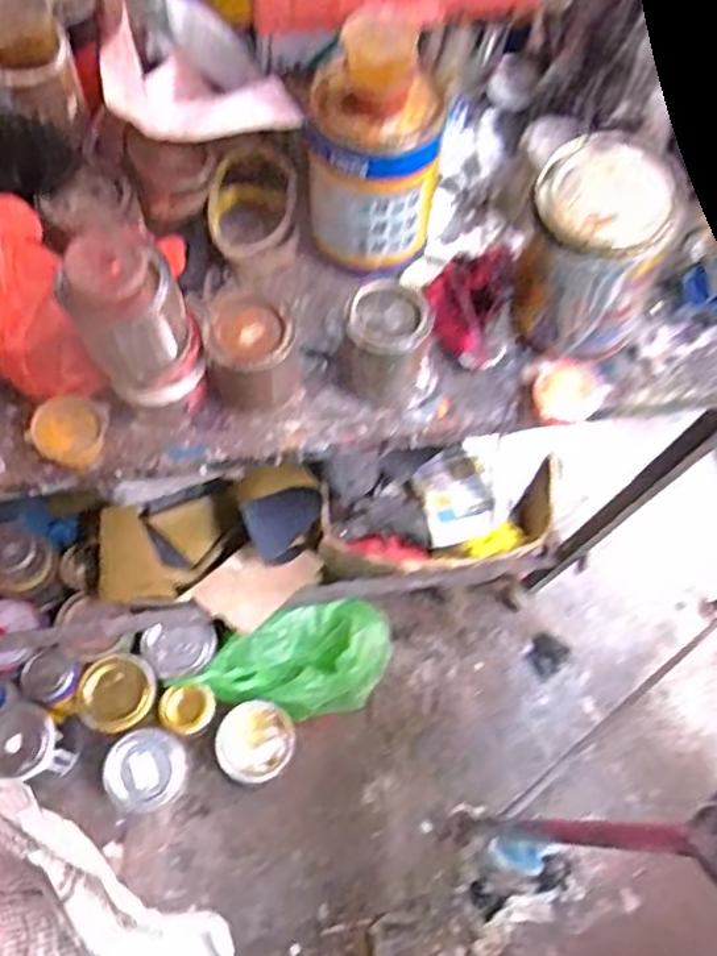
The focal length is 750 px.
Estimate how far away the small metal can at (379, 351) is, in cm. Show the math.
Edges: (384, 279), (384, 408)
Physical span ≈ 10.1 cm
Apparent span = 408 - 279 = 129 px
Depth = focal length × physical span / apparent span = 750 × 10.1 / 129 = 58.7 cm
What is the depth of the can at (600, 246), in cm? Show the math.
Edges: (597, 132), (597, 360)
Physical span ≈ 17.8 cm
Apparent span = 360 - 132 = 228 px
Depth = focal length × physical span / apparent span = 750 × 17.8 / 228 = 58.6 cm
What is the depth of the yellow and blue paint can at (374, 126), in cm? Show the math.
Edges: (383, 15), (369, 273)
Physical span ≈ 20.6 cm
Apparent span = √((383 - 369)² + (273 - 15)²) = 258 px
Depth = focal length × physical span / apparent span = 750 × 20.6 / 258 = 59.9 cm
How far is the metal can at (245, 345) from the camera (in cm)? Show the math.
Edges: (249, 293), (249, 412)
Physical span ≈ 9.2 cm
Apparent span = 412 - 293 = 119 px
Depth = focal length × physical span / apparent span = 750 × 9.2 / 119 = 58.0 cm
